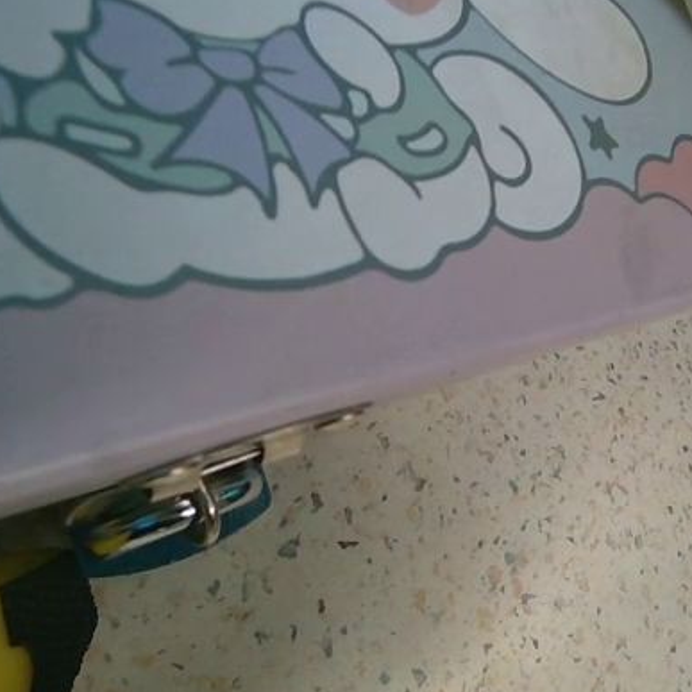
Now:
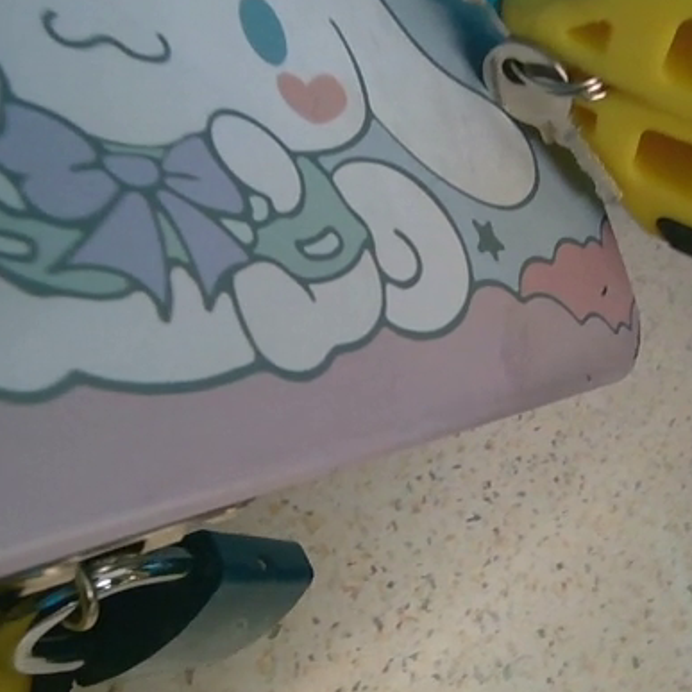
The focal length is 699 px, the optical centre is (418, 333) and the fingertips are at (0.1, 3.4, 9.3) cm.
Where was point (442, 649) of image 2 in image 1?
[574, 516]
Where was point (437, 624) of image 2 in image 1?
[568, 492]
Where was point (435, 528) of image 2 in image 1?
[562, 404]
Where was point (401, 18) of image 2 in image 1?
out of view
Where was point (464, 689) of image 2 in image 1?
[597, 553]
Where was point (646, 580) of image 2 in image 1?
out of view
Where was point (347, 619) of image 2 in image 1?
[485, 480]
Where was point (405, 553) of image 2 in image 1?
[535, 425]
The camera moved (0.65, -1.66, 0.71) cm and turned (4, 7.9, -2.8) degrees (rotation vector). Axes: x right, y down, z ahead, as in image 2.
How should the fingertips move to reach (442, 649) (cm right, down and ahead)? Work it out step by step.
Same point in image 1: (574, 516)
Lens distortion: small
Corrected for the turn = (574, 516) rotated by (-4, -7.9, 2.8) degrees = (467, 570)
Parallax in y = 570 − 649 = -79 px
Pixels from centre = 570 − 333 = 237 px
Depth = (focal length × move down − pixels from centre × move ahead) / parallax = (699 × (-1.66) − 237 × 0.71) / (-79) = (-1160.34 − 168.27) / (-79) = -1328.61 / (-79) = 16.8 cm
Right of the camera = (x − centre x) × depth / focal length = (442 − 418) × 16.8 / 699 = 0.6 cm
Down from the camera = (y − centre y) × depth / focal length = (649 − 333) × 16.8 / 699 = 7.6 cm
Offset = (right, down, depth) − fingertips = (0.6, 7.6, 16.8) − (0.1, 3.4, 9.3) = (0.5, 4.2, 7.5) cm
Would closing now pinch that exact spot? no
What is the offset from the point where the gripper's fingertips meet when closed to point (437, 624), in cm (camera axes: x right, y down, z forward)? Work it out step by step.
Same point in image 1: (568, 492)
Lens distortion: small
Corrected for the turn = (568, 492) rotated by (-4, -7.9, 2.8) degrees = (462, 546)
Parallax in y = 546 − 624 = -78 px
Pixels from centre = 546 − 333 = 213 px
Depth = (focal length × move down − pixels from centre × move ahead) / parallax = (699 × (-1.66) − 213 × 0.71) / (-78) = (-1160.34 − 151.23) / (-78) = -1311.57 / (-78) = 16.8 cm
Right of the camera = (x − centre x) × depth / focal length = (437 − 418) × 16.8 / 699 = 0.5 cm
Down from the camera = (y − centre y) × depth / focal length = (624 − 333) × 16.8 / 699 = 7.0 cm
Offset = (right, down, depth) − fingertips = (0.5, 7.0, 16.8) − (0.1, 3.4, 9.3) = (0.4, 3.6, 7.5) cm
Would closing now pinch that exact spot? no
